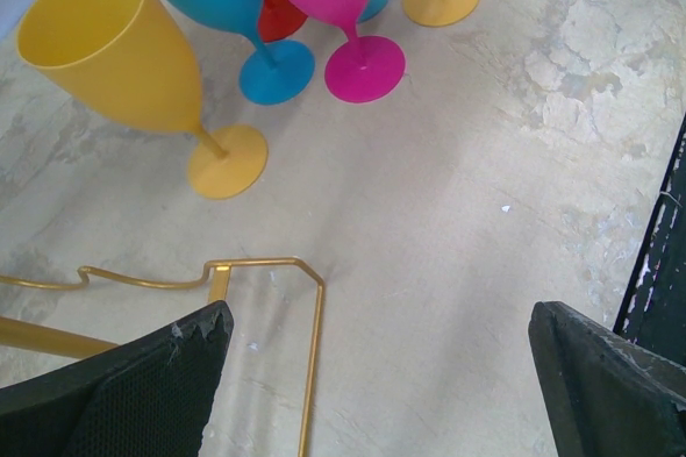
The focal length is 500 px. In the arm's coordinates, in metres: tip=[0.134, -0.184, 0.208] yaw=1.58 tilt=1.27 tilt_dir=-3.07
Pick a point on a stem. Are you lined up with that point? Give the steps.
Stem: pixel (198, 130)
Where the gripper would land, going straight down: (461, 393)
Gap right in the picture ≈ -0.189 m
Gap up in the picture ≈ 0.190 m
Picture right, in the arm's axes = (cos(yaw), sin(yaw)) = (cos(1.58), sin(1.58)) = (-0.009, 1.000)
Picture up, in the arm's axes = (-sin(yaw), cos(yaw)) = (-1.000, -0.009)
Move = gap right × picture right + gap up × picture up = -0.189 × (-0.009, 1.000) + 0.190 × (-1.000, -0.009) = (-0.188, -0.191) m
Target = tip + move = (0.134, -0.184) + (-0.188, -0.191) = (-0.054, -0.375) m
Distance to move = √((-0.188)² + (-0.191)²) = 0.268 m
Lined up (within 0.02 m)? 0.268 ≥ 0.02, so no
